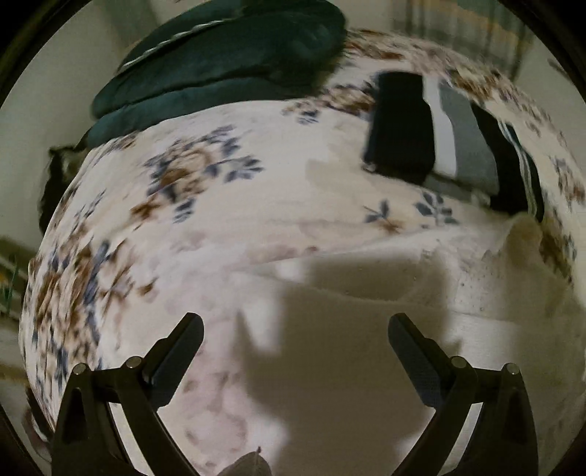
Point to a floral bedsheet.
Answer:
(205, 219)
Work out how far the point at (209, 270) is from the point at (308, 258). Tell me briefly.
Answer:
Between the point at (209, 270) and the point at (308, 258), the distance is 10.2 centimeters.
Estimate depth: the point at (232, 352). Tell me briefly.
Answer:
The depth of the point at (232, 352) is 17.8 centimeters.
